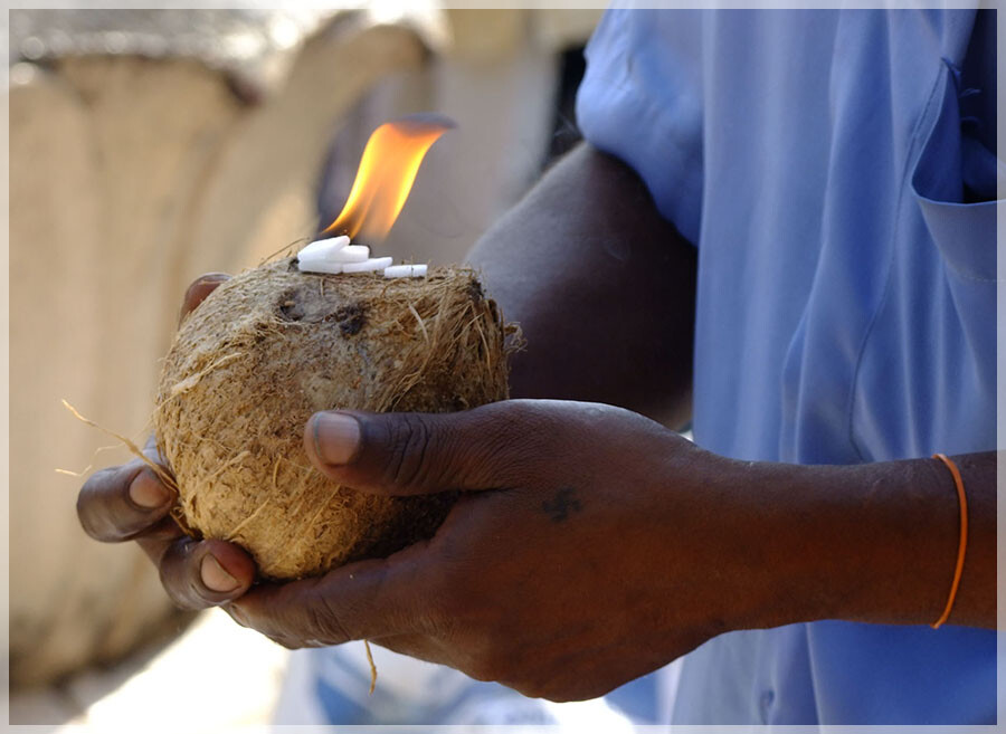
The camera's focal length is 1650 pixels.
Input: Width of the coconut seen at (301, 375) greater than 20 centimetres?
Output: No.
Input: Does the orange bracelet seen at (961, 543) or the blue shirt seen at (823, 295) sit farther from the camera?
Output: It's the blue shirt.
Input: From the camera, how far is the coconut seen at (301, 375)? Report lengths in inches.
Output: It's about 23 inches away.
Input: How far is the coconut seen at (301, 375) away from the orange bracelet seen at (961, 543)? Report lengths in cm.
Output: Estimated: 24 centimetres.
